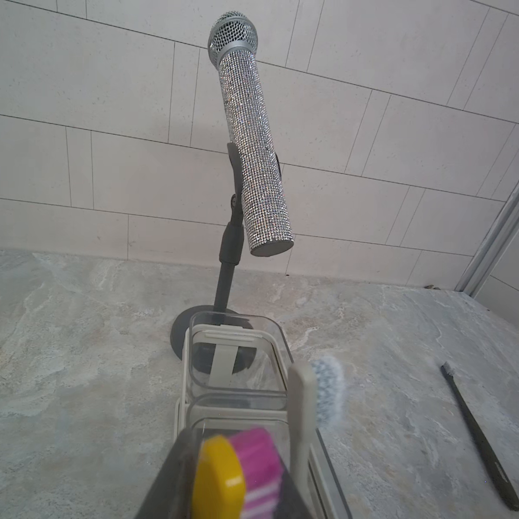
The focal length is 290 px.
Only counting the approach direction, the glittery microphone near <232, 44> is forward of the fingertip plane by 27 centimeters.
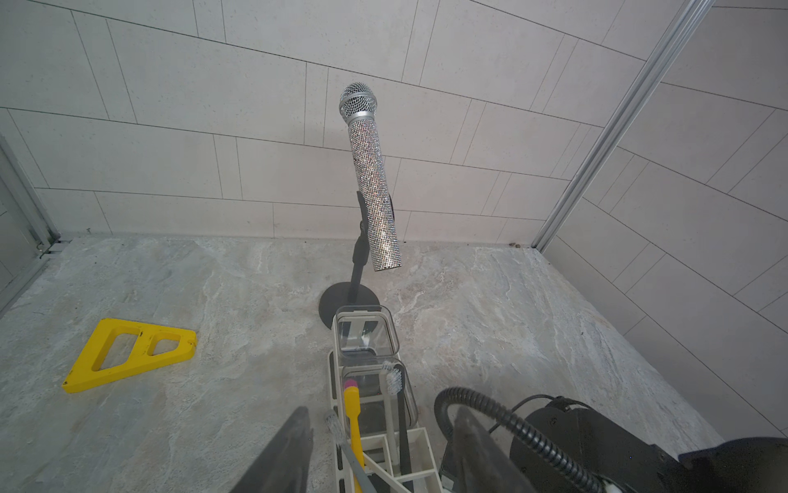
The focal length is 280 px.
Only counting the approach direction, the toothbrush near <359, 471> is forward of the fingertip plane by 7 centimeters.
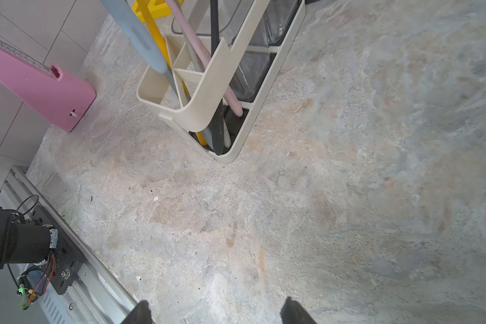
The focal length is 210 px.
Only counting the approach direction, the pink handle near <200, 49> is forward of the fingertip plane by 17 centimeters.
